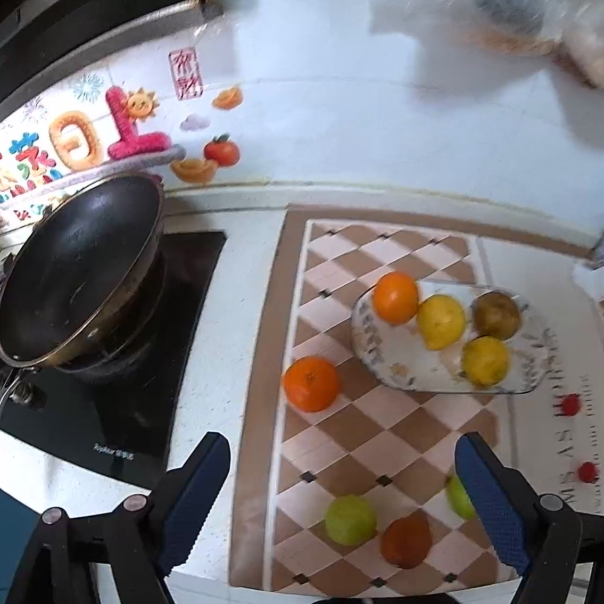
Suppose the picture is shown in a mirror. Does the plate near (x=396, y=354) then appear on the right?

no

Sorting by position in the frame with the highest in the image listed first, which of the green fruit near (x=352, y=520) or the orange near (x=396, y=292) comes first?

the orange

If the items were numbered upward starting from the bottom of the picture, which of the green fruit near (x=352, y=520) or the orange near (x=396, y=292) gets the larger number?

the orange

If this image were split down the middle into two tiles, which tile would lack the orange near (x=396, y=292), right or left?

left

